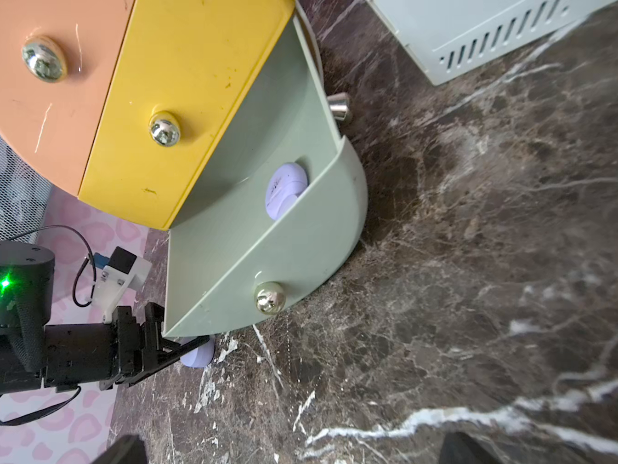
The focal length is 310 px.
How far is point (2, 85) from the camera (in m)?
0.201
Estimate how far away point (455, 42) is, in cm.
18.2
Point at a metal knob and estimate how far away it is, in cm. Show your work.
Position in the image: (42, 52)
Edge pixels: (28, 68), (62, 50)
Span in pixels = sqrt((62 - 28)**2 + (68 - 50)**2) = 38 px
Real span ~ 2.2 cm
Distance from the camera = focal length * real span / span in pixels = 310 * 2.2 / 38 = 17.9 cm
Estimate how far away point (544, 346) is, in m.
0.140
